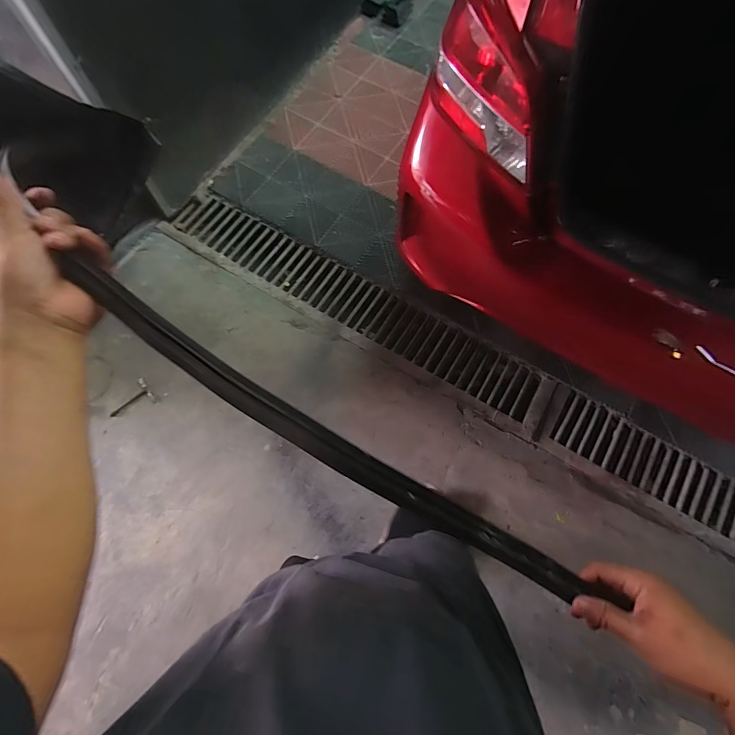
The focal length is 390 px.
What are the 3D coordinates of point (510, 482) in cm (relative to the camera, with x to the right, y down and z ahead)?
(51.6, 41.8, 140.0)

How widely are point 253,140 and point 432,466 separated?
1.825m

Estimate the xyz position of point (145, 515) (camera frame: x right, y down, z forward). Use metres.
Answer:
(-0.779, 0.520, 1.360)

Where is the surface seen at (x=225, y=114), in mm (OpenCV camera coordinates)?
(-690, -1232, 1884)

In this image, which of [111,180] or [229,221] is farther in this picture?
[229,221]

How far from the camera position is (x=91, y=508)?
30.7 cm

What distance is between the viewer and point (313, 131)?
6.520ft

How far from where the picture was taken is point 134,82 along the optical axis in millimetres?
1379

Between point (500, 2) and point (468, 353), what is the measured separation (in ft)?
3.555

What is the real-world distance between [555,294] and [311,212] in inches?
44.34

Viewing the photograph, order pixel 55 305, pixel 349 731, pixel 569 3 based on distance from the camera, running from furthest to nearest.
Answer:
pixel 569 3 > pixel 55 305 > pixel 349 731

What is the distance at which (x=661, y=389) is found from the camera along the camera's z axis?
59.71 inches

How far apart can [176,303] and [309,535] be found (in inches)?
42.21

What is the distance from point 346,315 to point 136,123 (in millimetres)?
960

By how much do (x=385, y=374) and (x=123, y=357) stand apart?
1040 millimetres

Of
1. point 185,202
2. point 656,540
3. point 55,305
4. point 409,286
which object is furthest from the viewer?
point 185,202

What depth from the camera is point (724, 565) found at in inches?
49.63

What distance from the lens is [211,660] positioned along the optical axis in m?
0.331

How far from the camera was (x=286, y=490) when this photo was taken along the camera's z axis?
1.289m

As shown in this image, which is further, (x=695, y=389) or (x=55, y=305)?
(x=695, y=389)

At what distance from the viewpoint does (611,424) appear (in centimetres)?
151.5

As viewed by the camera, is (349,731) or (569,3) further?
(569,3)

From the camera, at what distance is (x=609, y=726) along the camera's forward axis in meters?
1.133
